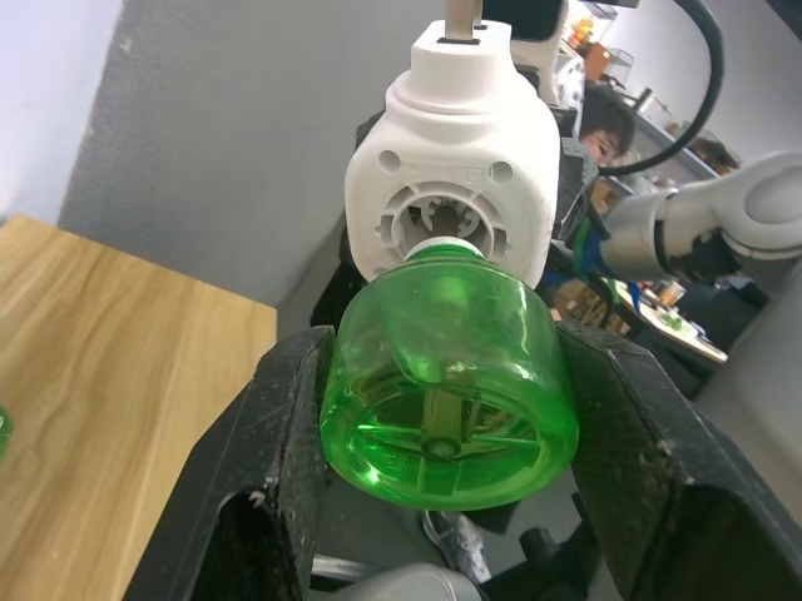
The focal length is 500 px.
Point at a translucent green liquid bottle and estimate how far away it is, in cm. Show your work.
Pixel: (446, 413)
Edge pixels: (324, 406), (560, 355)
Apparent size = sqrt((560 - 324)^2 + (406 - 355)^2) = 241 px
Actual size ≈ 4.1 cm
Depth = focal length * actual size / apparent size = 500 * 4.1 / 241 = 8.5 cm
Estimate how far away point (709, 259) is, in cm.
31.6
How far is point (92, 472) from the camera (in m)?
0.317
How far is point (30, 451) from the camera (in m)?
0.311
